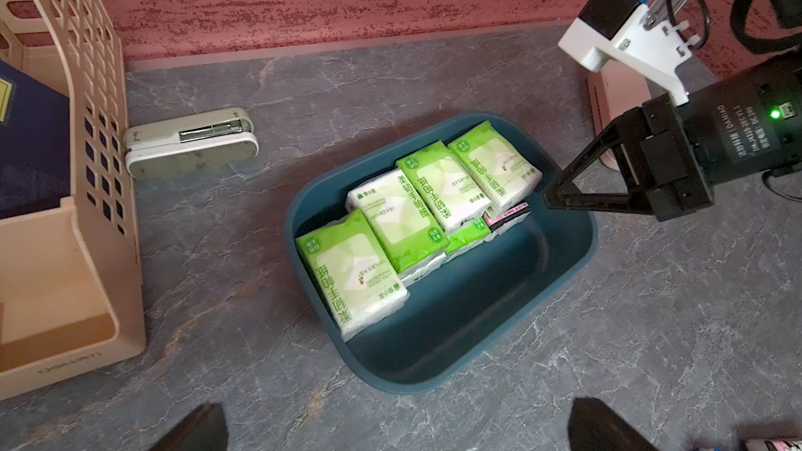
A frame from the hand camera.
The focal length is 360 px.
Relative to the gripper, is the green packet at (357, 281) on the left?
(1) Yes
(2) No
(1)
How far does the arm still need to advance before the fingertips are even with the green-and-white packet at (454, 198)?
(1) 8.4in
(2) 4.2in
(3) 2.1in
(1)
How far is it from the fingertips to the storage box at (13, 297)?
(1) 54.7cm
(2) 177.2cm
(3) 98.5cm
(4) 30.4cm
(4)
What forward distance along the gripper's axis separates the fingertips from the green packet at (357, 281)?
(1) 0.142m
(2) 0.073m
(1)
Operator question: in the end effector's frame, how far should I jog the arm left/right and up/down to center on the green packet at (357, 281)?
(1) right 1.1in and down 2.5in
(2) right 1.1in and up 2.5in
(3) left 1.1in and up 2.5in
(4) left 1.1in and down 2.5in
(4)
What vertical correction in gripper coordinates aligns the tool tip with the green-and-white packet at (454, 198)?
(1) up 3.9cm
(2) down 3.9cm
(2)
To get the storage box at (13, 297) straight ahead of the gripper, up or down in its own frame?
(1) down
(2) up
(1)
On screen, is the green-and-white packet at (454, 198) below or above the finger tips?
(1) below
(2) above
(2)
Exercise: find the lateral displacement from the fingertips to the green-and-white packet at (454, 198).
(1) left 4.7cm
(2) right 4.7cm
(2)
